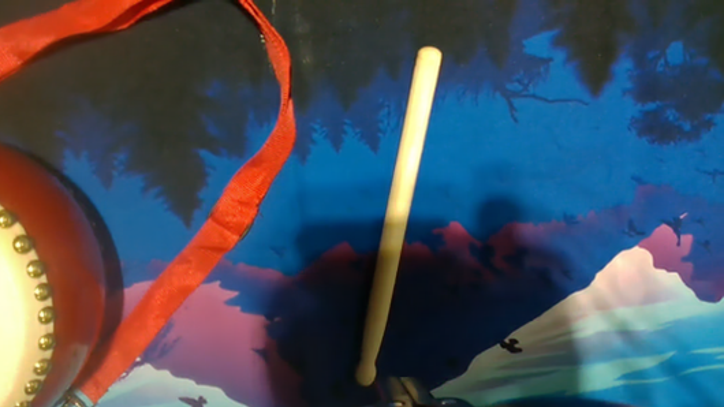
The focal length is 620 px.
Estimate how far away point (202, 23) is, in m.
0.390
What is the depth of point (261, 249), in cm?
41.8
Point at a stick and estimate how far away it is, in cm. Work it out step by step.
Pixel: (428, 63)
Endpoints: (363, 385), (431, 48)
Size in pixels = sqrt((431 - 363)**2 + (385 - 48)**2) = 344 px
Actual size ~ 23.1 cm
Depth = focal length * actual size / size in pixels = 620 * 23.1 / 344 = 41.6 cm
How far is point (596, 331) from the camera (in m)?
0.435
